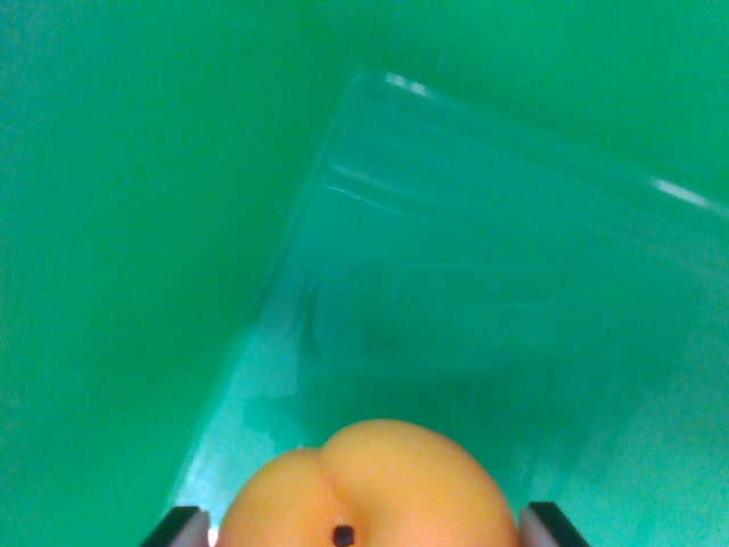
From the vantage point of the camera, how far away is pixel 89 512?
0.519ft

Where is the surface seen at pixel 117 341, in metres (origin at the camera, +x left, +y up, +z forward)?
(0.050, -0.012, 0.139)

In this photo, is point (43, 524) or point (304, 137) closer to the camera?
point (43, 524)

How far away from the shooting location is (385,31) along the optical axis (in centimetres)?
17.8

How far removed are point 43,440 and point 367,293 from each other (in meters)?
0.092

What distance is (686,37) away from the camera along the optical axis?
0.136m

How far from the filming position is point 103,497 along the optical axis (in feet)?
0.530

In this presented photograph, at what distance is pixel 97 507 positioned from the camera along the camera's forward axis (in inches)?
6.34

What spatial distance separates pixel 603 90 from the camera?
0.548 feet

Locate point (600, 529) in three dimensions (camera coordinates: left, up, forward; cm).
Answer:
(-6.3, -6.7, 19.0)

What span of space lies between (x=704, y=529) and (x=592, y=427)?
0.040m

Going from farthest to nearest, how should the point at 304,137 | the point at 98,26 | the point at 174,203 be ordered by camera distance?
1. the point at 304,137
2. the point at 174,203
3. the point at 98,26

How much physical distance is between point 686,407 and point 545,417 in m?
0.037

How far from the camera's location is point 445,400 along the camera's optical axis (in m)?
0.193

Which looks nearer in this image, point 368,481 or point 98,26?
point 98,26

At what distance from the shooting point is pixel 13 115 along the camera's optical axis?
3.57 inches

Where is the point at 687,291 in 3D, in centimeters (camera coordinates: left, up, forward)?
(-8.6, -0.3, 18.9)

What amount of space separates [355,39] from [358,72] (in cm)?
1.2

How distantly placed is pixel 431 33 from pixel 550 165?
49mm

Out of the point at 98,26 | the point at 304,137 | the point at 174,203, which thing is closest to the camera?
the point at 98,26

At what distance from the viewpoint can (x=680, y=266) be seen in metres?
0.189

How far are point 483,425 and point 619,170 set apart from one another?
7.9 centimetres

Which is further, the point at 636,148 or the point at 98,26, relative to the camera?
the point at 636,148
